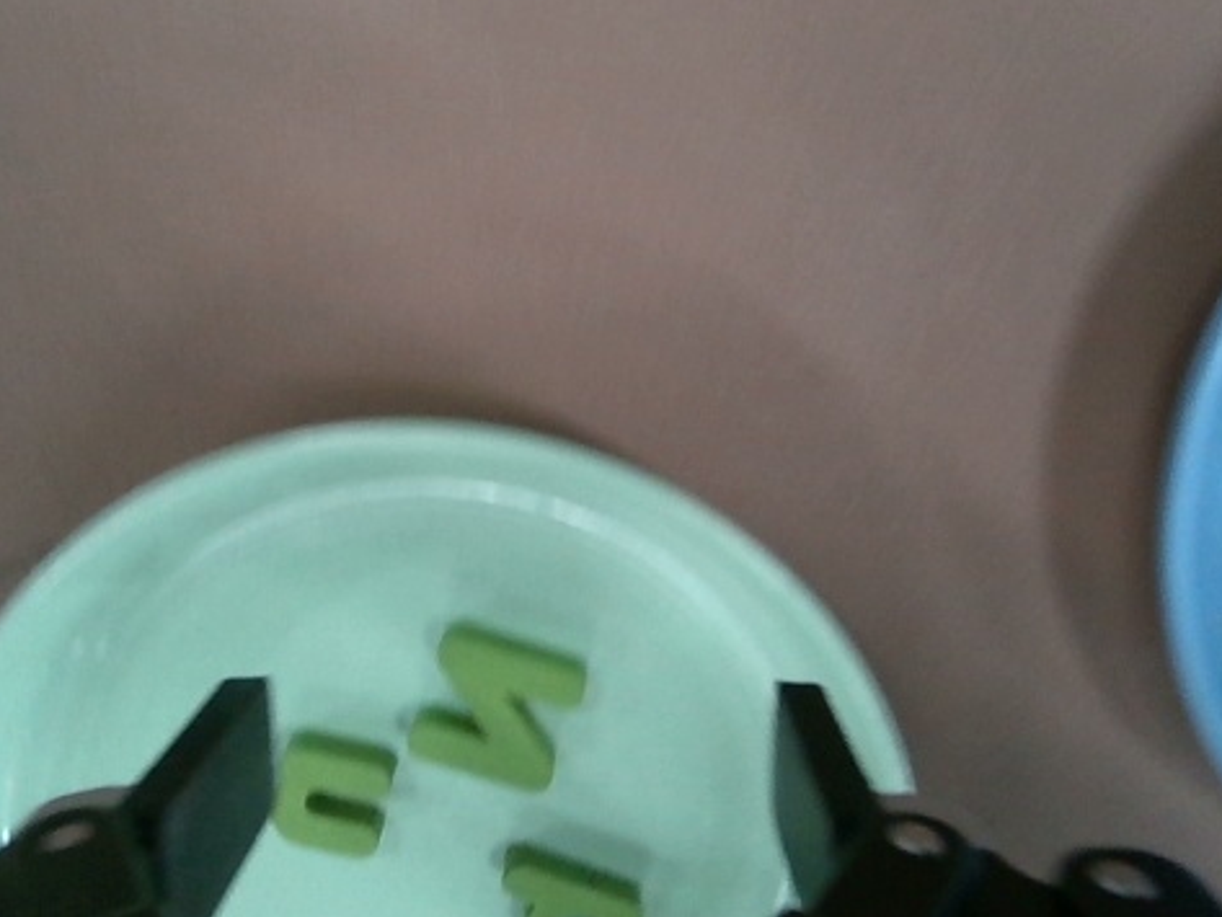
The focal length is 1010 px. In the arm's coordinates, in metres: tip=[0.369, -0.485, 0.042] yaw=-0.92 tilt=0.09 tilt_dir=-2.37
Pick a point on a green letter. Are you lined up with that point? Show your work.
Green letter: at (499, 672)
Where the gripper would land: (532, 637)
Error right in the picture ≈ -0.007 m
Error up in the picture ≈ -0.006 m
Picture right, in the arm's axes = (cos(yaw), sin(yaw)) = (cos(-0.92), sin(-0.92)) = (0.606, -0.796)
Picture up, in the arm's axes = (-sin(yaw), cos(yaw)) = (0.796, 0.606)
Move = error right × picture right + error up × picture up = -0.007 × (0.606, -0.796) + (-0.006) × (0.796, 0.606) = (-0.009, 0.002) m
Target = tip + move = (0.369, -0.485) + (-0.009, 0.002) = (0.360, -0.483) m
Distance to move = √((-0.009)² + 0.002²) = 0.009 m
Lined up (within 0.02 m)? 0.009 < 0.02, so yes
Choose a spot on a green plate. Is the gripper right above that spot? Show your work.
Green plate: at (313, 561)
Where the gripper would land: (532, 637)
Error right in the picture ≈ -0.045 m
Error up in the picture ≈ 0.017 m
Picture right, in the arm's axes = (cos(yaw), sin(yaw)) = (cos(-0.92), sin(-0.92)) = (0.606, -0.796)
Picture up, in the arm's axes = (-sin(yaw), cos(yaw)) = (0.796, 0.606)
Move = error right × picture right + error up × picture up = -0.045 × (0.606, -0.796) + 0.017 × (0.796, 0.606) = (-0.014, 0.046) m
Target = tip + move = (0.369, -0.485) + (-0.014, 0.046) = (0.355, -0.439) m
Distance to move = √((-0.014)² + 0.046²) = 0.048 m
Lined up (within 0.02 m)? 0.048 ≥ 0.02, so no
